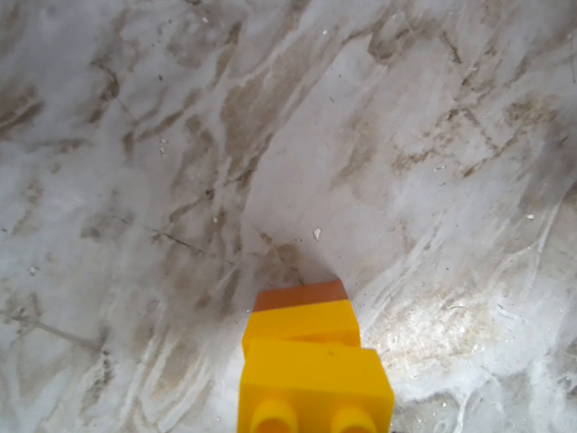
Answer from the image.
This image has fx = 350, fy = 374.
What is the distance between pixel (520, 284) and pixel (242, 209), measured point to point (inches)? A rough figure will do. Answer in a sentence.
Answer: Measured point to point, pixel (520, 284) and pixel (242, 209) are 4 inches apart.
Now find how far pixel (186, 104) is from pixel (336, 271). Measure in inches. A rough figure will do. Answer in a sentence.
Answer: A straight line from pixel (336, 271) to pixel (186, 104) would be 3 inches long.
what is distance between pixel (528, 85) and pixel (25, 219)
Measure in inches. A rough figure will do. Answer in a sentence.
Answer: The vector from pixel (528, 85) to pixel (25, 219) has a length of 7 inches.
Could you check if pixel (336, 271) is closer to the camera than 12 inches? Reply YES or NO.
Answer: YES
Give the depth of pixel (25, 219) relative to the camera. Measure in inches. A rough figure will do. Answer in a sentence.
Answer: The z-distance from the camera to pixel (25, 219) is 5 inches.
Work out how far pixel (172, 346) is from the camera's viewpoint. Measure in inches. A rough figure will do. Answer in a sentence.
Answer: The camera is separated from pixel (172, 346) by 5 inches.
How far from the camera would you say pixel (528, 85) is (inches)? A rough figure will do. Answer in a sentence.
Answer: As far as I can tell, pixel (528, 85) is 5 inches from the camera.
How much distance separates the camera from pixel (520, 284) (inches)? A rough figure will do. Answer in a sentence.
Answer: The picture puts pixel (520, 284) at a depth of 5 inches.
